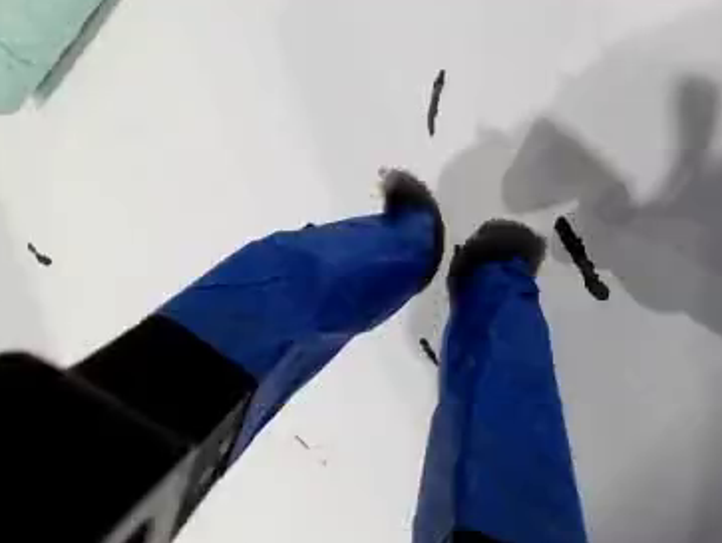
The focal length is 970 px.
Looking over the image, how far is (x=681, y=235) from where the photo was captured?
0.154m

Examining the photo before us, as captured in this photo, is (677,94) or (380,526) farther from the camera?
(380,526)

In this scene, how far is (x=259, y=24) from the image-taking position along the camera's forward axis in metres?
0.194

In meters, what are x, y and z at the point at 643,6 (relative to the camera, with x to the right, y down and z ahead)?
(0.043, -0.040, 0.148)

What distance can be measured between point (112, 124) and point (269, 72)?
5.0 centimetres

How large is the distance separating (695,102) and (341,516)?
11.9cm

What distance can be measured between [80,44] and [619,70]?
0.127m

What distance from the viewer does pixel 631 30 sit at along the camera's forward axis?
150 millimetres

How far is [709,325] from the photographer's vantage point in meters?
0.155

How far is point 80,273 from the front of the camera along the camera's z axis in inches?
9.79

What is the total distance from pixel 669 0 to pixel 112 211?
0.457ft

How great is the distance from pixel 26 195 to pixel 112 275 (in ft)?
0.108

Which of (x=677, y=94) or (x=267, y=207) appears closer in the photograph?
(x=677, y=94)

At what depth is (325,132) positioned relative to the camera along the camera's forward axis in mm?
190

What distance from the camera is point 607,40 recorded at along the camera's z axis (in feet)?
0.499

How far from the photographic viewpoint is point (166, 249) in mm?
227

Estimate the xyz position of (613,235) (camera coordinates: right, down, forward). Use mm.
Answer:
(42, -6, 160)

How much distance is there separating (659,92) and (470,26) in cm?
3.5

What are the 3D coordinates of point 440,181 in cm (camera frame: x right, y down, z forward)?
(1.4, -1.6, 17.7)

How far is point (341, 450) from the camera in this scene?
0.690 feet
